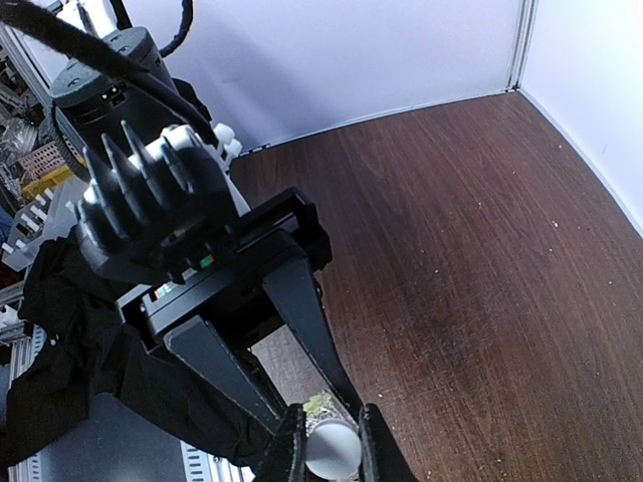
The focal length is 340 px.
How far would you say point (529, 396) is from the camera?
361 mm

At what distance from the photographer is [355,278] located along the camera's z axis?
495mm

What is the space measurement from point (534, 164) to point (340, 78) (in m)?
0.43

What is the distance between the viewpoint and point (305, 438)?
0.245 feet

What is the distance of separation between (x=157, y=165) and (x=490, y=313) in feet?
1.55

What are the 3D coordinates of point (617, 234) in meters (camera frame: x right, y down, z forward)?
(0.520, -0.008, 0.455)

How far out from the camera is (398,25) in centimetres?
57.2

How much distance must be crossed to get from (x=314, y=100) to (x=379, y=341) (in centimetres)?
49.8

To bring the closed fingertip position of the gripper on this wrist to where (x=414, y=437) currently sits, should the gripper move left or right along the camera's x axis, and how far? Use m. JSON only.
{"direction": "right", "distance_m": 0.107}

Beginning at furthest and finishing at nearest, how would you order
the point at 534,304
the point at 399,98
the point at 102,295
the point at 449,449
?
the point at 399,98 → the point at 102,295 → the point at 534,304 → the point at 449,449

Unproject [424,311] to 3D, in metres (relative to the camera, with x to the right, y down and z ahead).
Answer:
(0.136, 0.101, 0.452)

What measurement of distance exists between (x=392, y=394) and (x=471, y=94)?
718 millimetres

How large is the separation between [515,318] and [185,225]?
18.69 inches

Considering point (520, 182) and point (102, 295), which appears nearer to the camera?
point (102, 295)

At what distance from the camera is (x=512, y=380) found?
14.87 inches

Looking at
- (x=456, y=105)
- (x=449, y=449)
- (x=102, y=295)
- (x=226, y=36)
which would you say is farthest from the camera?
(x=456, y=105)

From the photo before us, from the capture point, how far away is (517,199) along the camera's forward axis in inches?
20.71

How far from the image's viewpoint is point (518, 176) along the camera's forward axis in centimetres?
55.2

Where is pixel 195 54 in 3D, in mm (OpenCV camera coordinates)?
(-238, -335, 528)

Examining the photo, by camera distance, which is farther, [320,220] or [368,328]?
[320,220]

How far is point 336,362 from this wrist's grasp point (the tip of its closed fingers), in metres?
0.03

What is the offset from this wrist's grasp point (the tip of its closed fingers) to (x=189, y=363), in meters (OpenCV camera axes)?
(-0.053, -0.007, 0.024)

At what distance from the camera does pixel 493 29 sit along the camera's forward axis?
0.60 m

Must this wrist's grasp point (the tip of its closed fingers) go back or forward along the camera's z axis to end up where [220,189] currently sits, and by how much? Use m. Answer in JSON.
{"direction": "back", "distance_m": 0.025}

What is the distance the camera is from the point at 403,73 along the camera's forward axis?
0.67 metres

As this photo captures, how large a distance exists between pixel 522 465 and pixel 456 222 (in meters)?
0.38

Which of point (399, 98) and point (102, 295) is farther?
point (399, 98)
